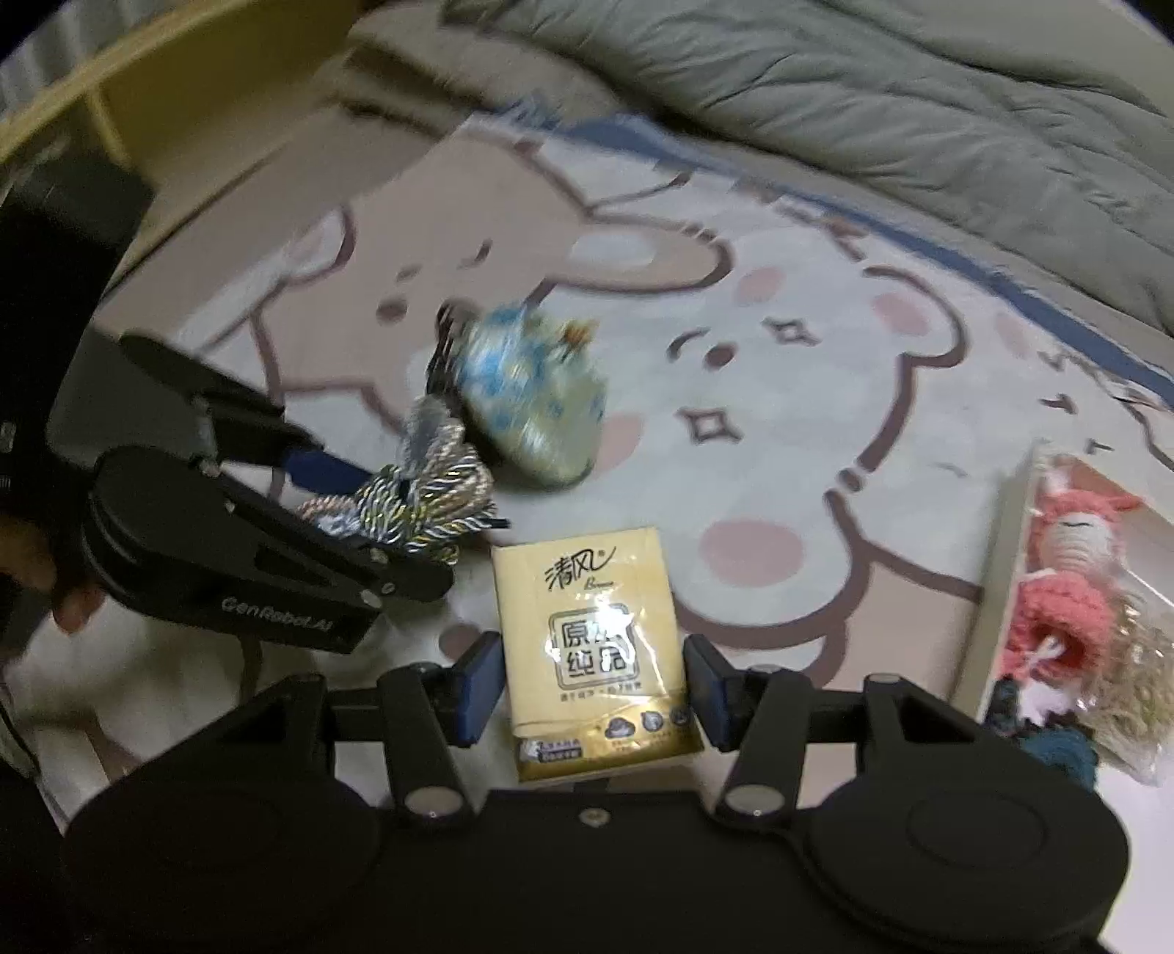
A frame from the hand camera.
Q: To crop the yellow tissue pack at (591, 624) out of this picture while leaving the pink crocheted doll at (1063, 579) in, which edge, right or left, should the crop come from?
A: left
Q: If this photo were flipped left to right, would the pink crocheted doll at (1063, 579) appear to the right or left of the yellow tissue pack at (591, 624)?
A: left
